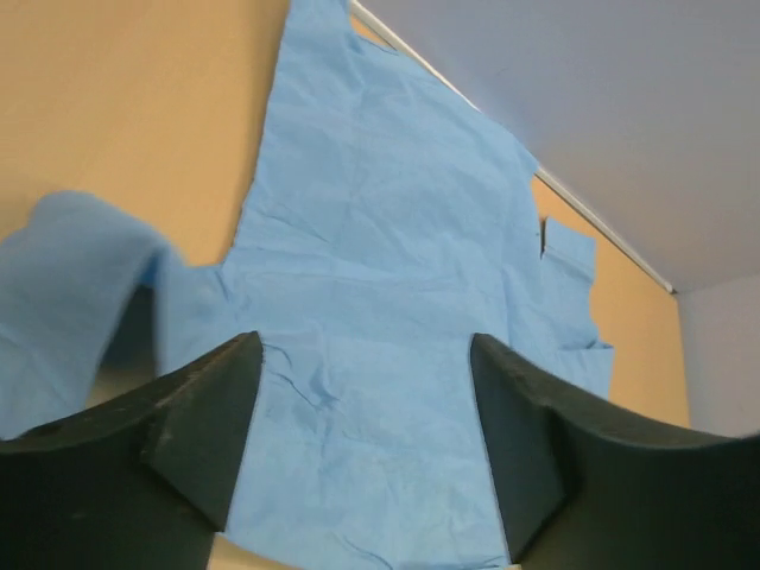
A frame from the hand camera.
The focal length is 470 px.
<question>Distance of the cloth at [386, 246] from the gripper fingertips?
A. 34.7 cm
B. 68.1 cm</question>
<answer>A</answer>
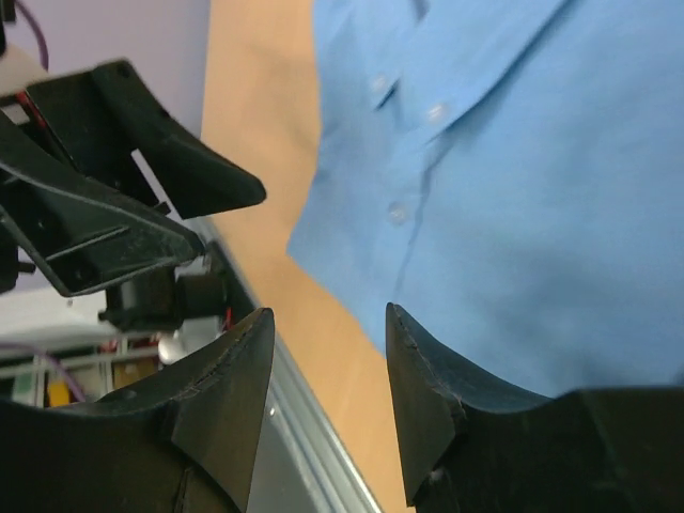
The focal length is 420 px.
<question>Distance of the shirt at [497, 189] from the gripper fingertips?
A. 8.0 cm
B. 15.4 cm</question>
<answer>A</answer>
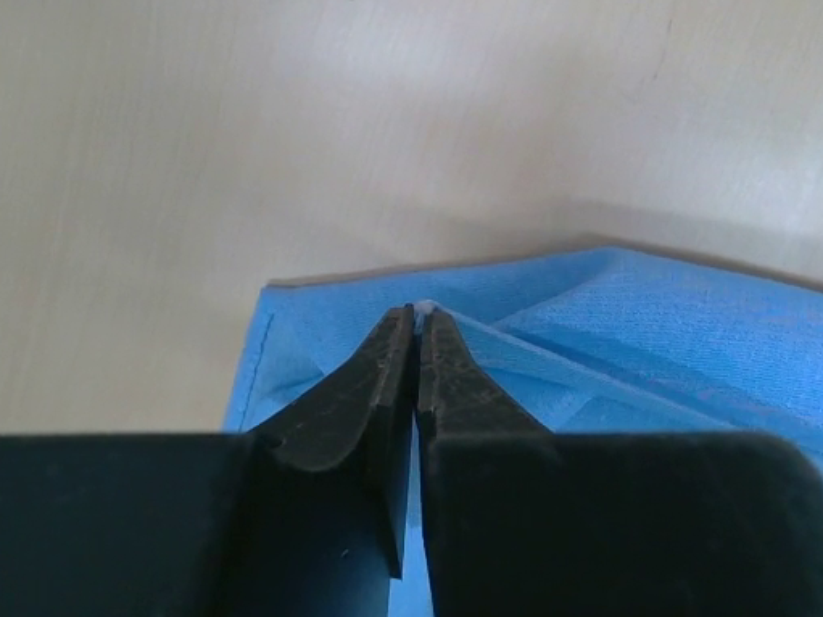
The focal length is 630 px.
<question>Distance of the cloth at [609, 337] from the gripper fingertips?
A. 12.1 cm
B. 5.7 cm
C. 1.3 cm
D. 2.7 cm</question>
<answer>B</answer>
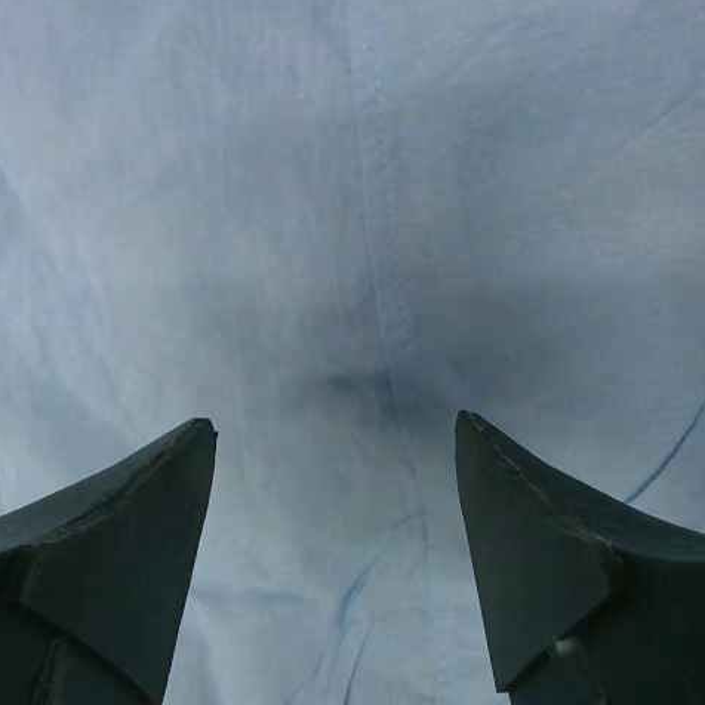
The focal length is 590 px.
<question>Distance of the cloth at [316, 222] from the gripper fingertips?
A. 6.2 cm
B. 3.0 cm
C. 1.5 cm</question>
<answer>A</answer>
